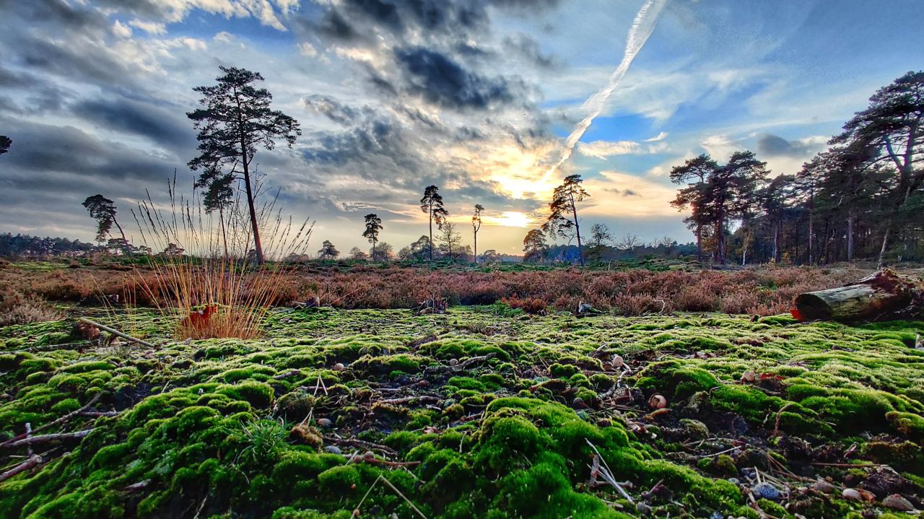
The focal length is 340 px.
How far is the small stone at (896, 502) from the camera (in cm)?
157.1
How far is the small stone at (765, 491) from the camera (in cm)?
171.0
